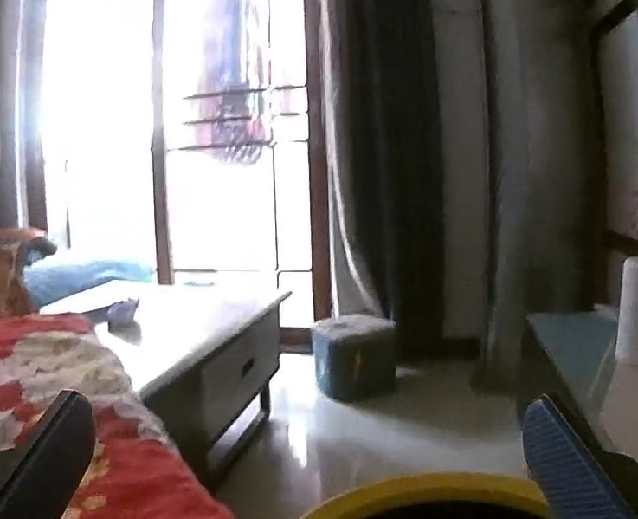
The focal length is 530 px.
Which one is deeper in the image, point 70,197 or point 612,247?
point 70,197
Going by depth from the camera, is point 505,114 the nearer one relative to point 349,114? True or false?
true
Report the depth value at point 260,216. Use cm. Roughly is fine.
253 cm
Give the 3D distance separating point 335,113 and point 70,197. Use cm. Roughly is fine.
161 cm
Distance of point 335,113 from camera < 400 cm? True or false?
true
Camera distance of point 402,28, in cm? Roughly is fine.
192 cm
